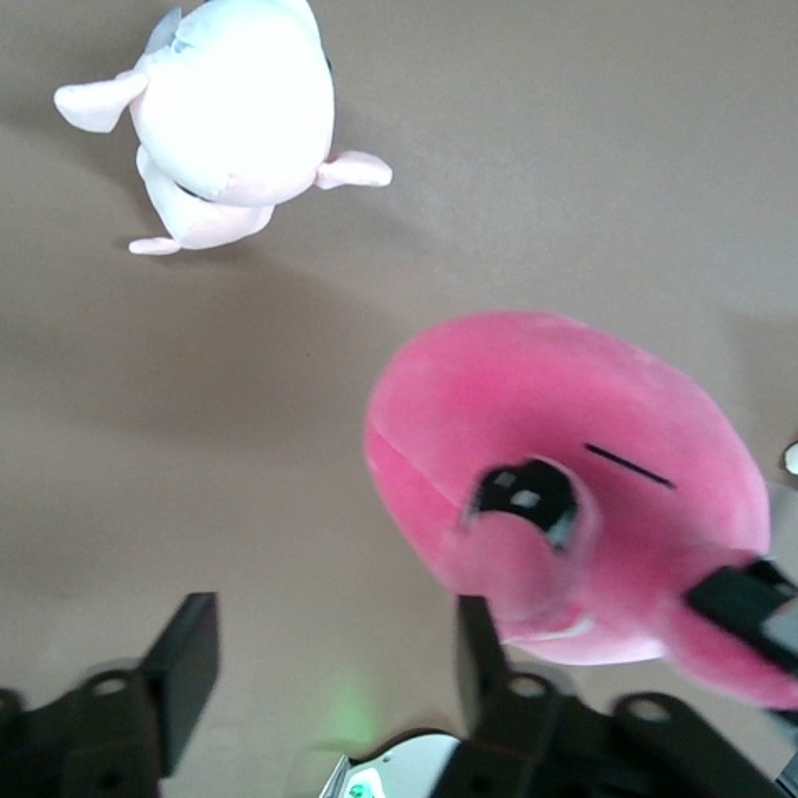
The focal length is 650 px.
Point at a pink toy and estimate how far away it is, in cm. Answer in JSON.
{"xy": [561, 474], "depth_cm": 28.9}
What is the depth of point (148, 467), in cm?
51.6
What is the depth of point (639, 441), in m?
0.30
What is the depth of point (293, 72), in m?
0.31
